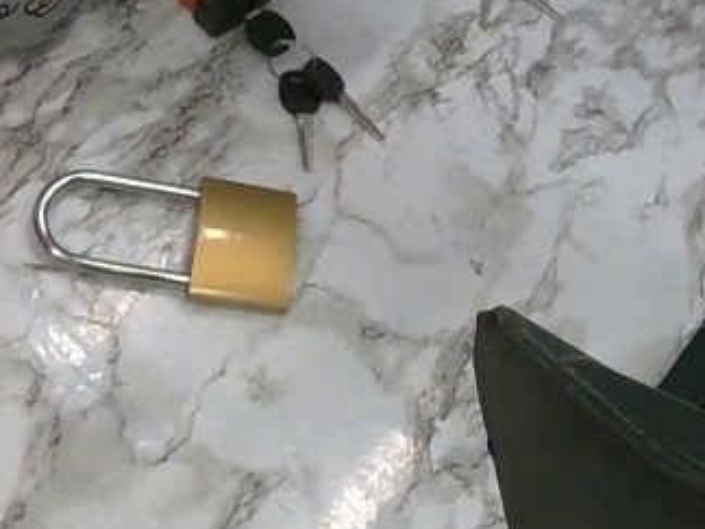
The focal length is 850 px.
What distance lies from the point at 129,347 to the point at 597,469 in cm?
28.3

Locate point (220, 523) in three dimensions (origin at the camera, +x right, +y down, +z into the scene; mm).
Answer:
(-54, 105, 348)

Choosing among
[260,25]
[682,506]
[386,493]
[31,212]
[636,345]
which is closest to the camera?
[682,506]

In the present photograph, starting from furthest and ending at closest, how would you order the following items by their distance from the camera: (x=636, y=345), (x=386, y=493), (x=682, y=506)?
(x=636, y=345) → (x=386, y=493) → (x=682, y=506)

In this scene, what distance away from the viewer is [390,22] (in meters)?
0.462

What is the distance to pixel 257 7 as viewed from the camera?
42.1 centimetres

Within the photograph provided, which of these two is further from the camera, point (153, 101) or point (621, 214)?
point (621, 214)

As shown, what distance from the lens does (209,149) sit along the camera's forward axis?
15.65 inches

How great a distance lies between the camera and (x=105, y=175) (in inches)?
14.56

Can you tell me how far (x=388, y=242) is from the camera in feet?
1.373

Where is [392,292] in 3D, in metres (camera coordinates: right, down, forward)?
(0.018, 0.013, 0.411)

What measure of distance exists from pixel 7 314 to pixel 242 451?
4.46 inches

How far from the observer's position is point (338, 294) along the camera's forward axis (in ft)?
1.313

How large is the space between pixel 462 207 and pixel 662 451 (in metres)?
0.358

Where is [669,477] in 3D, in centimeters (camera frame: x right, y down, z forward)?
(2.9, 2.0, 8.3)

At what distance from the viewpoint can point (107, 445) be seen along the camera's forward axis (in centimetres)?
34.0

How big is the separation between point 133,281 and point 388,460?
137 millimetres

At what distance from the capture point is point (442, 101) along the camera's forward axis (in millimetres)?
458

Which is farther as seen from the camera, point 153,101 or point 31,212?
point 153,101

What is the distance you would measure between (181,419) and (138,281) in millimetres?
61

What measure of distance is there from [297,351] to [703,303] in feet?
0.777

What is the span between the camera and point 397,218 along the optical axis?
0.425 m

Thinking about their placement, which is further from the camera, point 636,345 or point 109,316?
point 636,345
